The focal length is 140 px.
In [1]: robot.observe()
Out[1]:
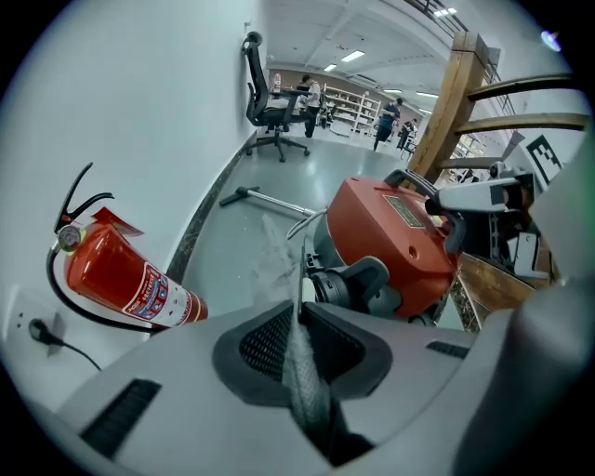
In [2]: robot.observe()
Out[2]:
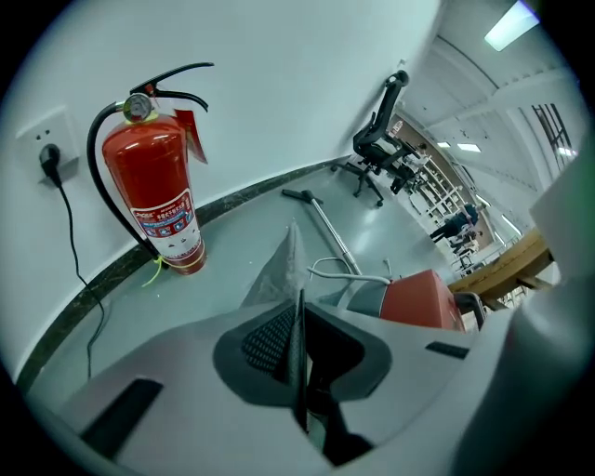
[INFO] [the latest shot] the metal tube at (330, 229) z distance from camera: 69.0 centimeters
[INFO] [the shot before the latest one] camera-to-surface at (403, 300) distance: 12.5 centimeters
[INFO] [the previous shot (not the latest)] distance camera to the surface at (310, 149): 164.6 centimeters
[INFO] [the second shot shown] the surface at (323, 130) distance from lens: 70.8 centimeters
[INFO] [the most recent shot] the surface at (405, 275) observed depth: 92.6 centimeters
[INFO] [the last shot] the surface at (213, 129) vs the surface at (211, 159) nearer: the surface at (213, 129)
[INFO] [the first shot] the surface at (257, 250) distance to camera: 58.6 centimeters
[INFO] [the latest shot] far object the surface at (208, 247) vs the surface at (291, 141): the surface at (291, 141)
